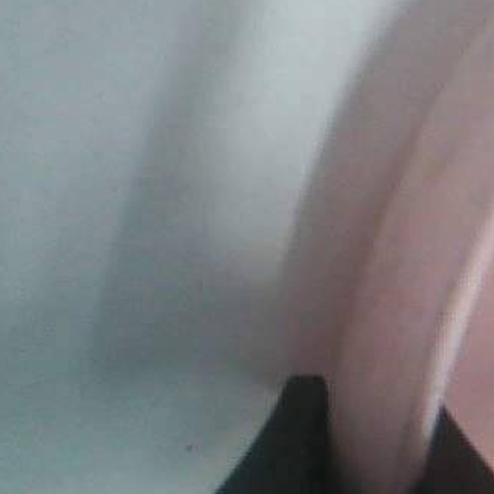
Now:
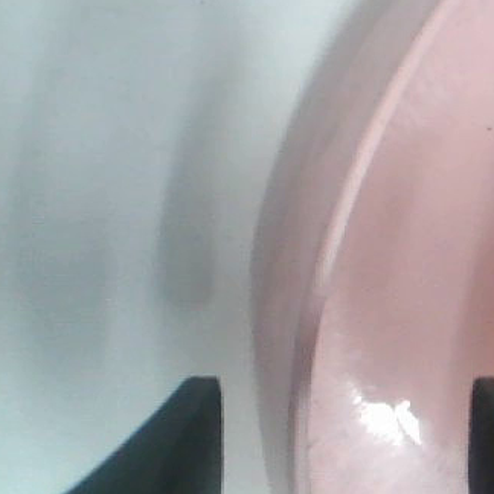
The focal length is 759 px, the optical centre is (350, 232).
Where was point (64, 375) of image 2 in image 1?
[111, 368]
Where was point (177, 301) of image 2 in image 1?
[240, 288]
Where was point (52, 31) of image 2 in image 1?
out of view
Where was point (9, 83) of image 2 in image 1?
[82, 13]
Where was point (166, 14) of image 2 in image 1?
out of view
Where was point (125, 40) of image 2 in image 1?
out of view
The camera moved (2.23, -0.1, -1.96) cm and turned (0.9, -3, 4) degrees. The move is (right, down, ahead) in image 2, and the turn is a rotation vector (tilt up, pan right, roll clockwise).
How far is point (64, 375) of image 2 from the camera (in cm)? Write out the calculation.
Same point in image 1: (111, 368)
Lens distortion: small
With the camera's turn undone = (111, 368) rotated by (-0.9, 3, -4) degrees = (164, 393)
Shift in x = 164 - 64 = 100 px
Pixels from centre = 164 - 350 = -186 px
Depth = (focal length × move right - pixels from centre × move ahead) / shift = (759 × 2.23 - (-186) × (-1.96)) / 100 = (1692.57 - 364.56) / 100 = 1328.01 / 100 = 13.3 cm
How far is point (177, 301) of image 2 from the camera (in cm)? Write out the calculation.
Same point in image 1: (240, 288)
Lens distortion: small
With the camera's turn undone = (240, 288) rotated by (-0.9, 3, -4) degrees = (285, 306)
Shift in x = 285 - 177 = 108 px
Pixels from centre = 285 - 350 = -65 px
Depth = (focal length × move right - pixels from centre × move ahead) / shift = (759 × 2.23 - (-65) × (-1.96)) / 108 = (1692.57 - 127.4) / 108 = 1565.17 / 108 = 14.5 cm
